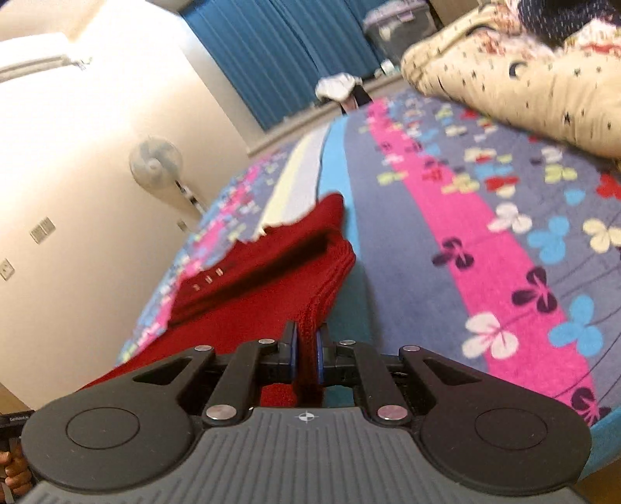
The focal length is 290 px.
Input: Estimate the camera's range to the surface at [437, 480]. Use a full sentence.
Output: The surface at [437, 480] sits 3.5 cm from the camera.
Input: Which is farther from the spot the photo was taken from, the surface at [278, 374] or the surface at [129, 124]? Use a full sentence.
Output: Between the surface at [278, 374] and the surface at [129, 124], the more distant from the lens is the surface at [129, 124].
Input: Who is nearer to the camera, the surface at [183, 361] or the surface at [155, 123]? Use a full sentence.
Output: Of the surface at [183, 361] and the surface at [155, 123], the one in front from the camera's view is the surface at [183, 361].
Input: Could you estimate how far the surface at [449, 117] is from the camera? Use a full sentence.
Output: From the look of it, the surface at [449, 117] is 78.1 cm from the camera.
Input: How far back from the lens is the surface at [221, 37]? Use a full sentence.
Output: From where the picture was taken, the surface at [221, 37] is about 212.1 cm away.
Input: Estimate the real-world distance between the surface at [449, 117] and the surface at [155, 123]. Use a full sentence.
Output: Going straight from the surface at [449, 117] to the surface at [155, 123] covers 228.0 cm.
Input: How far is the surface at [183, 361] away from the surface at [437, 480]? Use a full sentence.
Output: The direct distance between the surface at [183, 361] and the surface at [437, 480] works out to 7.7 cm.
